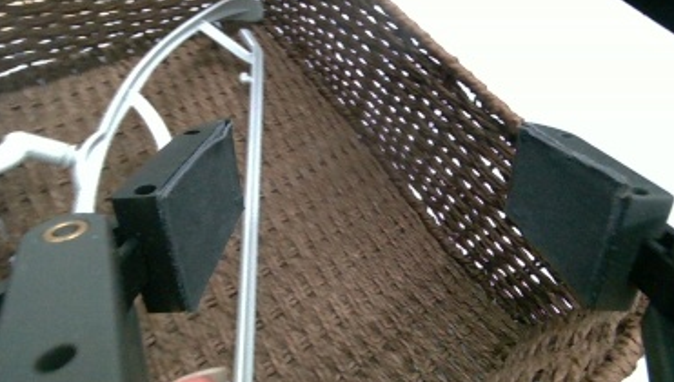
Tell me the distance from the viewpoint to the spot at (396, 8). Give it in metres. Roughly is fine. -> I'd estimate 0.23 m.
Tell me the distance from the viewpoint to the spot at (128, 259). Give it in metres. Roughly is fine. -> I'd estimate 0.07 m.
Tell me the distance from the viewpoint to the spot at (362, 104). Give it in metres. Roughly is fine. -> I'd estimate 0.31 m.
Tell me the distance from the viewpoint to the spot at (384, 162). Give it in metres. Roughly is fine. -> I'd estimate 0.31 m.
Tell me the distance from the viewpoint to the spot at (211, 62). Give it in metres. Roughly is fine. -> I'd estimate 0.34 m.
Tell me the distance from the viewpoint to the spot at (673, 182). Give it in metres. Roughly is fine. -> I'd estimate 0.37 m.
